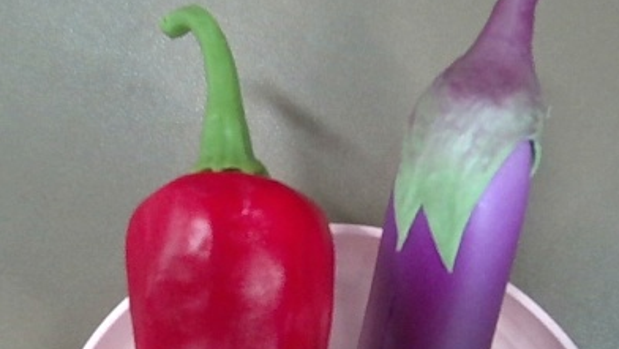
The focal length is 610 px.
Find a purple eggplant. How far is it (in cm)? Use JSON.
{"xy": [471, 144], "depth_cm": 14.6}
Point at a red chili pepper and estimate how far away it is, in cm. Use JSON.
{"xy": [229, 250], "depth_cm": 10.3}
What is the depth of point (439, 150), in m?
0.15
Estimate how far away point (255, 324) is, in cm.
10.5
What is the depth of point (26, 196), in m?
0.23
